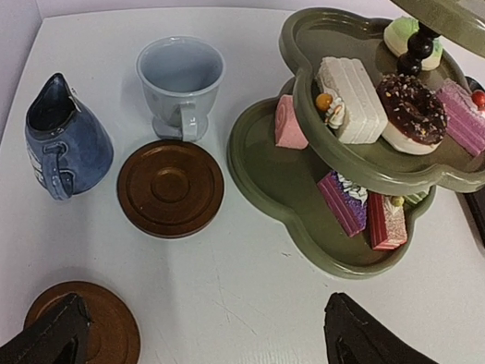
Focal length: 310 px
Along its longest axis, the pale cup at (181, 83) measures 11.2 cm.
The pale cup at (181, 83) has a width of 6.9 cm.
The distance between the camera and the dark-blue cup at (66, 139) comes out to 26.2 cm.
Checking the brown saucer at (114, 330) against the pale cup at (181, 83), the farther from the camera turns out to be the pale cup.
